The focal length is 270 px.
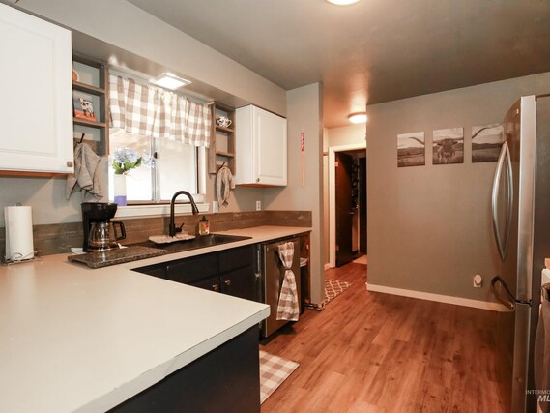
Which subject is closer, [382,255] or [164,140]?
[164,140]

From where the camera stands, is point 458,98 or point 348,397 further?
point 458,98

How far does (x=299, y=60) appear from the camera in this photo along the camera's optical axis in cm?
242

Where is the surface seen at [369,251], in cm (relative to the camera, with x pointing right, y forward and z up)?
(123, 361, -60)

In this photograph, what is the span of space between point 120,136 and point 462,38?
8.93 feet

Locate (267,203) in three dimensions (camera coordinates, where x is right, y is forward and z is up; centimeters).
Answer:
(-10, 324, 3)

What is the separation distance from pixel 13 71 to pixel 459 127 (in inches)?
148

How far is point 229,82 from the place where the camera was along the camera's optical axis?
91.8 inches

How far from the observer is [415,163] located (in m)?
3.31

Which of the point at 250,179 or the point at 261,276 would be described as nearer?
the point at 261,276

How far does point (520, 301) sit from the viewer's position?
1.47 m

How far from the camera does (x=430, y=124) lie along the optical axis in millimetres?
3239

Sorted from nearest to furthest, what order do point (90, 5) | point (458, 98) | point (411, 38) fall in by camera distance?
point (90, 5) < point (411, 38) < point (458, 98)

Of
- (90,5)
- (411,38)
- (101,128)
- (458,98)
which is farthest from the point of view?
(458,98)

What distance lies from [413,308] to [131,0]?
3627 mm

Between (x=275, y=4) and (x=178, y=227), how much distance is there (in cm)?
172

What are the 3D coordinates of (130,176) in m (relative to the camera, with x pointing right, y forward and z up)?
(-1.13, 2.06, 0.23)

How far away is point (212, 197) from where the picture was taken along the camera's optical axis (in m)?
2.60

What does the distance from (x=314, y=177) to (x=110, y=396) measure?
2661 millimetres

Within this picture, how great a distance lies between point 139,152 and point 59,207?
74cm

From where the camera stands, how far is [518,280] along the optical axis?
4.90 feet

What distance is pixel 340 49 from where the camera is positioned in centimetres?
227

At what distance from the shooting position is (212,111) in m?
2.51
